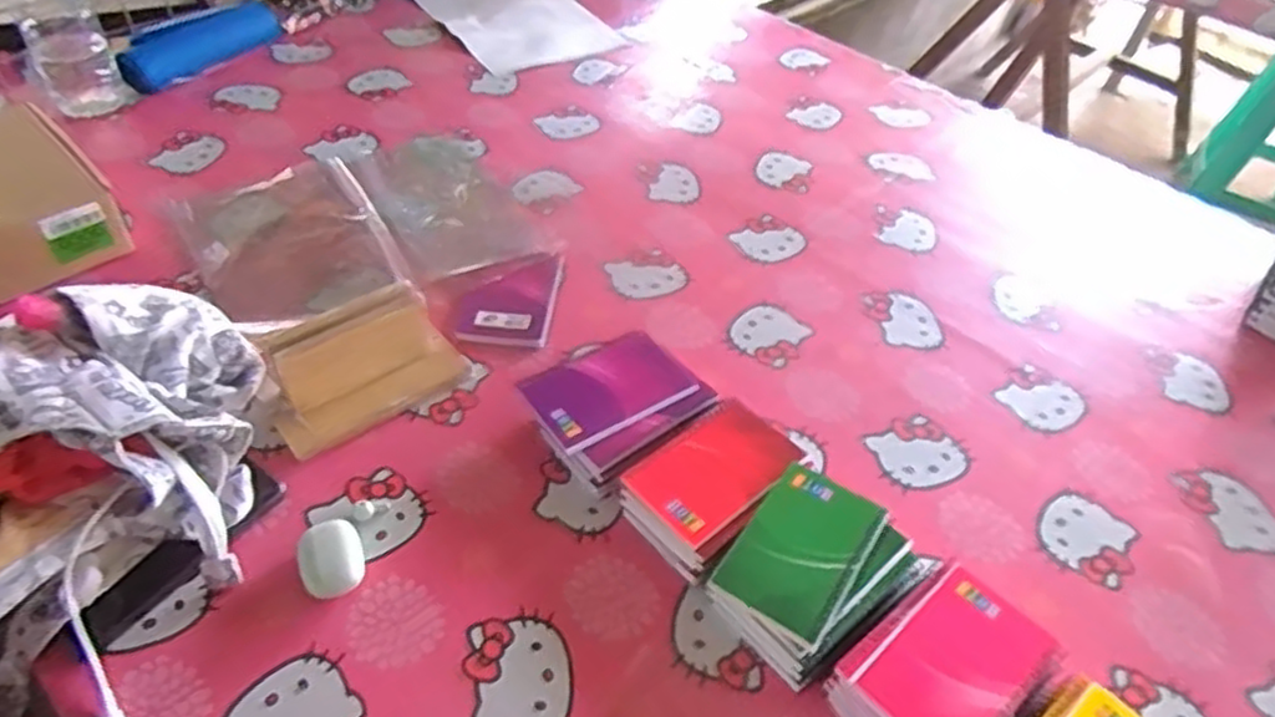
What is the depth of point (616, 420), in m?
0.682
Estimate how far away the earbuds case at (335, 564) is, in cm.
59.6
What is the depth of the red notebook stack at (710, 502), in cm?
65.2
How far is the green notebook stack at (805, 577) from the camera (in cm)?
60.2
